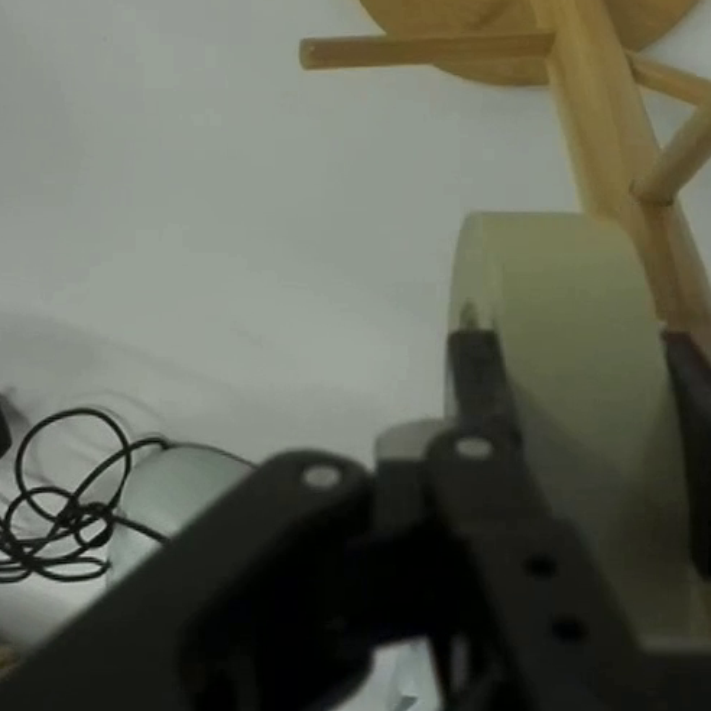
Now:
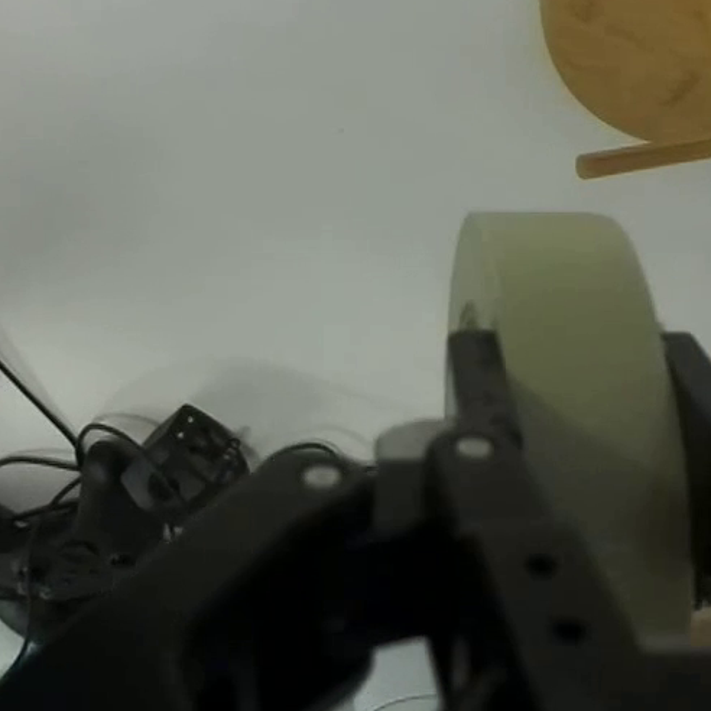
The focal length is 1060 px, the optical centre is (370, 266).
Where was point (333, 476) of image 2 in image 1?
on the gripper
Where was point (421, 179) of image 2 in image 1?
[200, 106]
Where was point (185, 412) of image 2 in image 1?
out of view
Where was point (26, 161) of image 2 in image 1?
out of view
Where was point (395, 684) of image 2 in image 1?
hidden
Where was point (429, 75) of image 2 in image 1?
out of view
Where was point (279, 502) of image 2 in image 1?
on the gripper
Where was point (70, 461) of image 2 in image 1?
out of view
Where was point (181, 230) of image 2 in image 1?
out of view
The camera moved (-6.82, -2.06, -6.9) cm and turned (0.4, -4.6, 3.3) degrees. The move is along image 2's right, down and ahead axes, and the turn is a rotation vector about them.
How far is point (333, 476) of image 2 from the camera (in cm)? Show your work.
Same point in image 1: it moves with the camera, so can't triangulate
Estimated depth ≈ 12.1 cm
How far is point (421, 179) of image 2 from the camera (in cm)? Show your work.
Same point in image 1: (200, 106)
Lens distortion: small
Corrected for the turn = (200, 106) rotated by (-0.4, 4.6, -3.3) degrees = (278, 123)
Parallax in x = 278 − 421 = -143 px
Pixels from centre = 278 − 370 = -92 px
Depth = (focal length × move right − pixels from centre × move ahead) / parallax = (1060 × (-6.82) − (-92) × (-6.9)) / (-143) = (-7229.2 − 634.8) / (-143) = -7864 / (-143) = 55.0 cm
